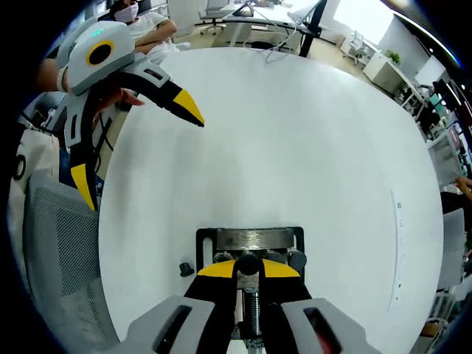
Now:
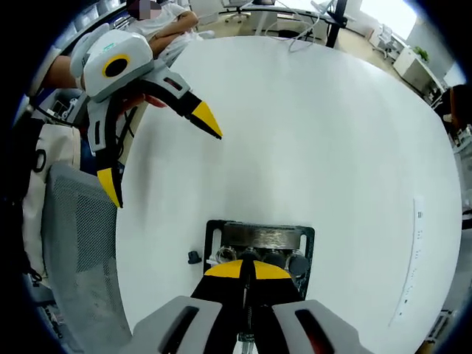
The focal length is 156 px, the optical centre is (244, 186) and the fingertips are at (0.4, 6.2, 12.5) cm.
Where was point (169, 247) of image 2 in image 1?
[157, 260]
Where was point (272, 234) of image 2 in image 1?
[266, 235]
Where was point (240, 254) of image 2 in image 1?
[238, 257]
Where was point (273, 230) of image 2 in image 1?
[267, 231]
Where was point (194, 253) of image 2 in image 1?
[186, 264]
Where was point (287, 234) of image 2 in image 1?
[281, 234]
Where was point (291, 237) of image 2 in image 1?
[285, 236]
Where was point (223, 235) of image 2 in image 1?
[216, 242]
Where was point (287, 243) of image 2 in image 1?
[282, 242]
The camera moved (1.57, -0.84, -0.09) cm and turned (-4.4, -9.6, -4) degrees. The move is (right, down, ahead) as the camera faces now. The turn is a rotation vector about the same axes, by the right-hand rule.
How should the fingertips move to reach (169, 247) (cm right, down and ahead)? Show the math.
Same point in image 1: (157, 260)
Lens distortion: too large to triangulate
Depth by eye: about 19.3 cm
Right of the camera: about -10.7 cm
Down from the camera: about 8.7 cm
Offset = (right, down, depth) - fingertips = (-10.7, 8.7, 19.3) - (0.4, 6.2, 12.5) = (-11.1, 2.5, 6.8) cm
Is that point where the fingertips would close? no
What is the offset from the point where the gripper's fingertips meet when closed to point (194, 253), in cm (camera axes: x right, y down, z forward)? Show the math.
Same point in image 1: (186, 264)
Lens distortion: too large to triangulate
Depth by eye: about 18.2 cm
Right of the camera: about -6.4 cm
Down from the camera: about 8.6 cm
Offset = (right, down, depth) - fingertips = (-6.4, 8.6, 18.2) - (0.4, 6.2, 12.5) = (-6.8, 2.4, 5.7) cm
Is that point where the fingertips would close? no
